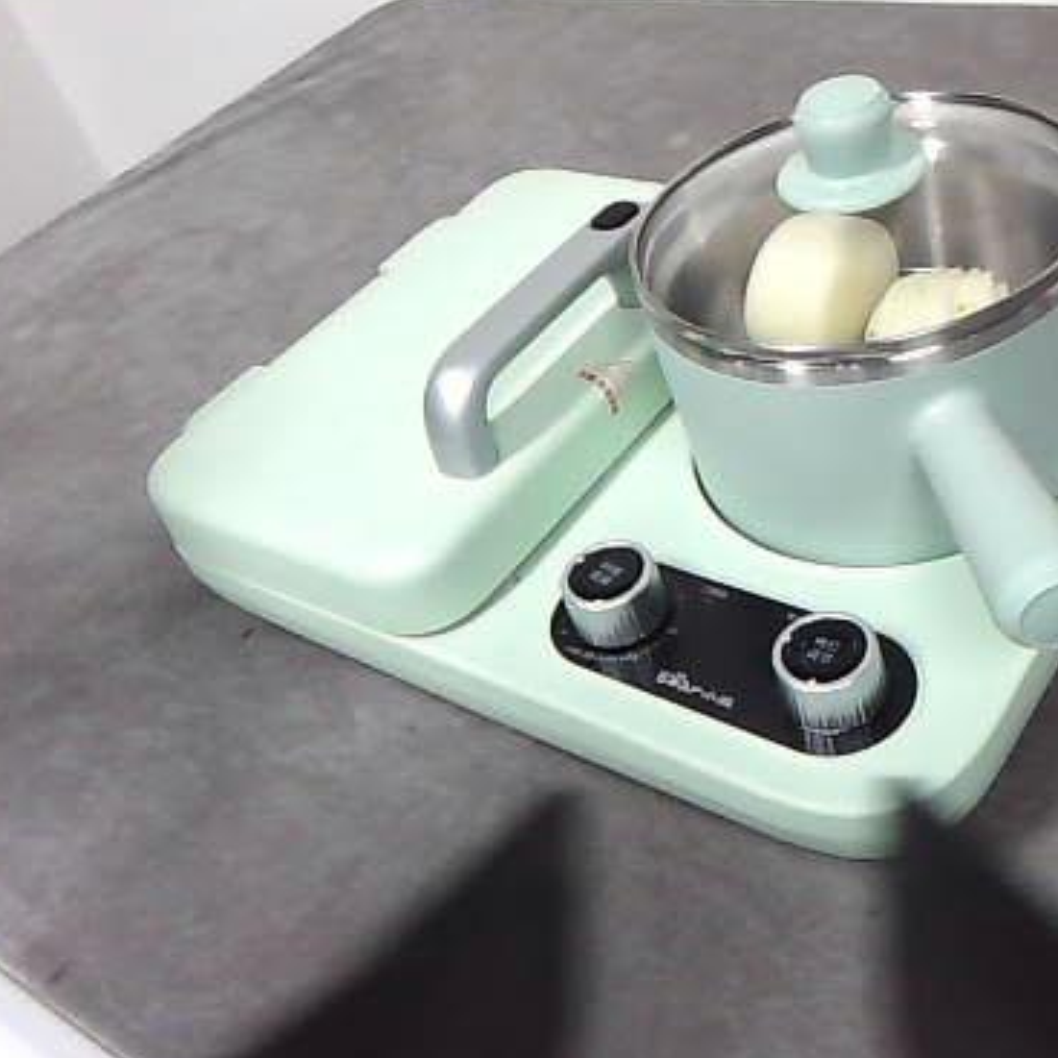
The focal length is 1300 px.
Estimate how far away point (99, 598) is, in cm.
60.9
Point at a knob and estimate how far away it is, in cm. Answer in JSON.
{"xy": [615, 592], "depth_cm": 42.8}
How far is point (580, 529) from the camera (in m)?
0.48
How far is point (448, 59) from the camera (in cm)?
101.6
